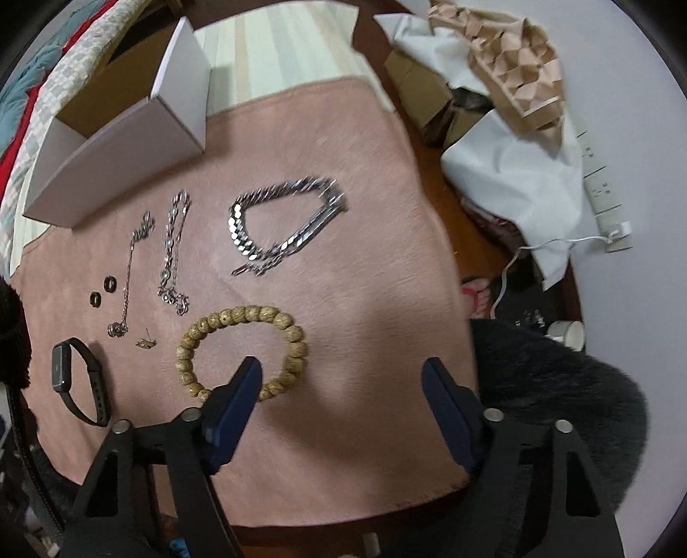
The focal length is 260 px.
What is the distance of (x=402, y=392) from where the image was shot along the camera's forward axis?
14.8 centimetres

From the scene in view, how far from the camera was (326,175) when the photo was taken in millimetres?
155

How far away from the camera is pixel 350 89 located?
159mm

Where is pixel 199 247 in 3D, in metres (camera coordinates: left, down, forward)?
(0.092, -0.029, 0.153)

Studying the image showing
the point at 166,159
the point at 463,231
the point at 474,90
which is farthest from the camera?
the point at 463,231

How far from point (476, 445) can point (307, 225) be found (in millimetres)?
138

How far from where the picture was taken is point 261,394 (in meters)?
0.144

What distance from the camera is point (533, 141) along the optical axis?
389 mm

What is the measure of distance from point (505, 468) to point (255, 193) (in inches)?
7.12

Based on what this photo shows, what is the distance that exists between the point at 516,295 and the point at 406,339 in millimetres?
577

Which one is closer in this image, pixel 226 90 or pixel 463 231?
pixel 226 90

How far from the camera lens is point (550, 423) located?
0.128m

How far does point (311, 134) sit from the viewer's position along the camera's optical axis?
0.157m

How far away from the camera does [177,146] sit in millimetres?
136

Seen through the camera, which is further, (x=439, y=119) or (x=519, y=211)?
(x=439, y=119)

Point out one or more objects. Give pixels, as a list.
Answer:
- bead bracelet (245, 344)
- silver bracelet (284, 223)
- power strip (601, 180)
- chains (172, 253)
- watch (80, 378)

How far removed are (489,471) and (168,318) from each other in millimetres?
187

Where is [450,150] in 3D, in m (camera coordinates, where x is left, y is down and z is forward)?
(-0.247, -0.320, 0.503)
